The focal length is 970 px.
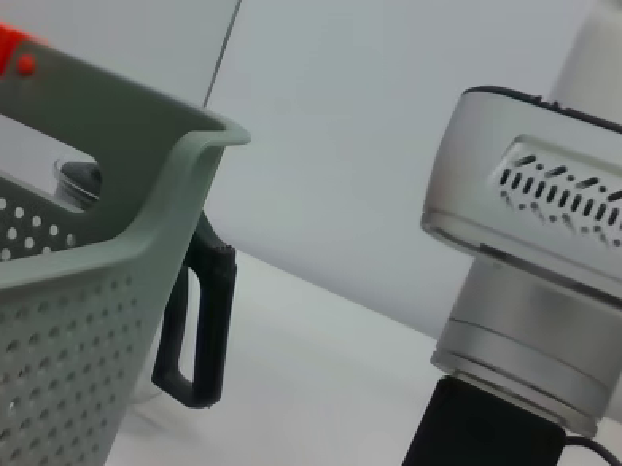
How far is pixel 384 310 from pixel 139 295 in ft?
2.012

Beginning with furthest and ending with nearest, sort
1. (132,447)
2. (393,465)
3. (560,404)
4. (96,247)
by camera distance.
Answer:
(393,465)
(132,447)
(560,404)
(96,247)

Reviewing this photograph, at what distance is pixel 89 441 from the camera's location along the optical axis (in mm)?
347

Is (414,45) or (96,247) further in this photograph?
(414,45)

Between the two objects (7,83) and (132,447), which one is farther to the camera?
(132,447)

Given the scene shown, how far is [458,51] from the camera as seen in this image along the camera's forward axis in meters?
0.870

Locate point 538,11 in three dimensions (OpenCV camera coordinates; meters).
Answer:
(0.196, -0.192, 0.848)

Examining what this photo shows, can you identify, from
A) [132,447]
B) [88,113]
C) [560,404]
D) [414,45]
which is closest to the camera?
[560,404]

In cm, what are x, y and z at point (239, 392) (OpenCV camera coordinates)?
(-4.6, 10.2, 62.5)

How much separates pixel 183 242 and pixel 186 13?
0.517 meters

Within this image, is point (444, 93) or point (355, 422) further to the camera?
point (444, 93)

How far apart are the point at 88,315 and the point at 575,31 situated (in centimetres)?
65.1

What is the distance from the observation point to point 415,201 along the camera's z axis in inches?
35.57

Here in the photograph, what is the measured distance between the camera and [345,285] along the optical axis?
933 mm

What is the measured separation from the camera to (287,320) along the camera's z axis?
0.794 m

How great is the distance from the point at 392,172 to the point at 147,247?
0.616m

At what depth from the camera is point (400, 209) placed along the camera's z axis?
90.8cm

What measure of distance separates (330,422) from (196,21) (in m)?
0.392

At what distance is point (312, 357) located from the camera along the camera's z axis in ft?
2.405

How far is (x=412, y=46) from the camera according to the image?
2.880 feet

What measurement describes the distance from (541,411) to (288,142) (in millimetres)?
602

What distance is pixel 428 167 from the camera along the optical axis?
35.22 inches

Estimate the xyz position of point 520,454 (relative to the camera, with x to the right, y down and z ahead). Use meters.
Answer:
(0.072, 0.076, 0.349)
